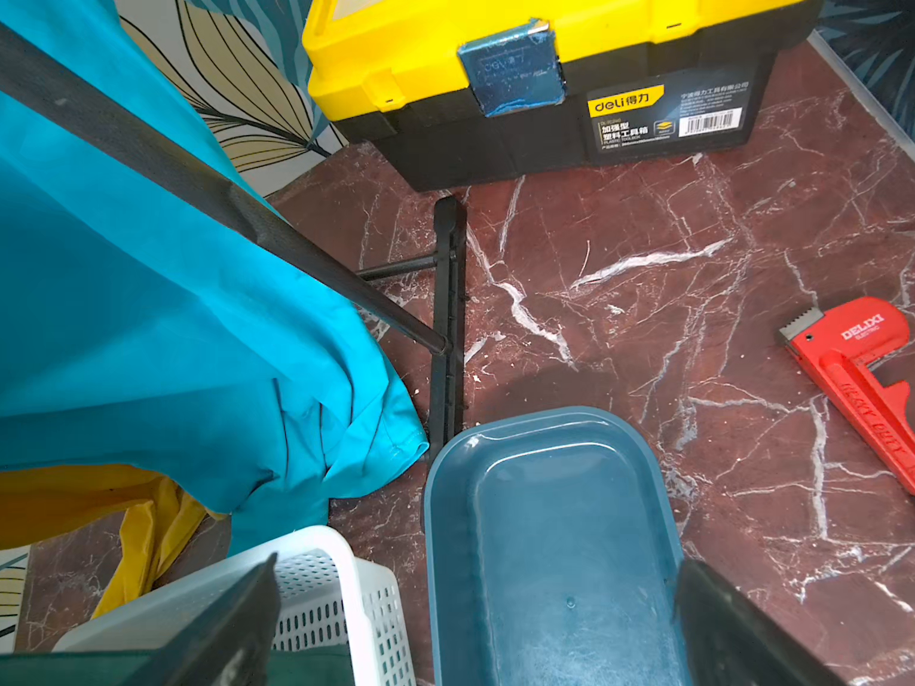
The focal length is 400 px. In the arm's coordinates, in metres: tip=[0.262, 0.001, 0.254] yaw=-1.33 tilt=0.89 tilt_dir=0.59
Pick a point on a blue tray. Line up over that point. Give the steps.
Blue tray: pixel (565, 527)
Going straight down, the gripper lands at: (598, 536)
Gap right in the picture ≈ -0.025 m
Gap up in the picture ≈ 0.005 m
Picture right, in the arm's axes = (cos(yaw), sin(yaw)) = (cos(-1.33), sin(-1.33)) = (0.238, -0.971)
Picture up, in the arm's axes = (-sin(yaw), cos(yaw)) = (0.971, 0.238)
Move = gap right × picture right + gap up × picture up = -0.025 × (0.238, -0.971) + 0.005 × (0.971, 0.238) = (-0.001, 0.025) m
Goal = tip + move = (0.262, 0.001) + (-0.001, 0.025) = (0.261, 0.026) m
Distance to move = √((-0.001)² + 0.025²) = 0.025 m
Already lined up (within 0.02 m)? 0.025 ≥ 0.02, so no
